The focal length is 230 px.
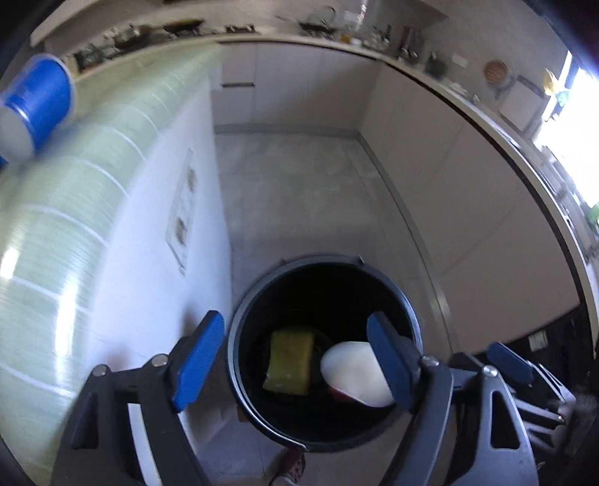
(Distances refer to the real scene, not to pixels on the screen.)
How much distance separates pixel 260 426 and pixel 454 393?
0.20m

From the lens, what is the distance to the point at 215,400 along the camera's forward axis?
12.73 inches

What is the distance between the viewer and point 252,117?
1.46 metres

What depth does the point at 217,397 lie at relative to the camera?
1.120 feet

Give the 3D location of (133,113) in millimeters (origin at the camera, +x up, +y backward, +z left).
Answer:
(100, -108, 112)

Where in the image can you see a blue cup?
(36, 104)

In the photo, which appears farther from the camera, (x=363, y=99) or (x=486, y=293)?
(x=363, y=99)

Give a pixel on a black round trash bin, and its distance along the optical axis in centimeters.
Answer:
[411,329], 26.4 centimeters

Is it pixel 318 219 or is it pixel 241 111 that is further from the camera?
pixel 241 111

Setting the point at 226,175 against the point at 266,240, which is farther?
the point at 226,175

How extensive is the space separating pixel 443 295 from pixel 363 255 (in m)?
0.48

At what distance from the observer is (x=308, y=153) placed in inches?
58.96

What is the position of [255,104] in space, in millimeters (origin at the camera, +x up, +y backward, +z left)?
(1080, -1363, 263)

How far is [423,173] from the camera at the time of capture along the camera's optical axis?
102.9cm

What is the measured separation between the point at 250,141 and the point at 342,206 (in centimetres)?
84.6

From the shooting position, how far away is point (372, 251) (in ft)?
3.72

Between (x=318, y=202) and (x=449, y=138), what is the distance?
80.3cm

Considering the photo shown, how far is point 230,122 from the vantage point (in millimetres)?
1469

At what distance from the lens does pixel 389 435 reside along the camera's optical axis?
26.77 inches

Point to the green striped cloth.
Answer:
(75, 193)

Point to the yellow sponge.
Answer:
[289, 360]
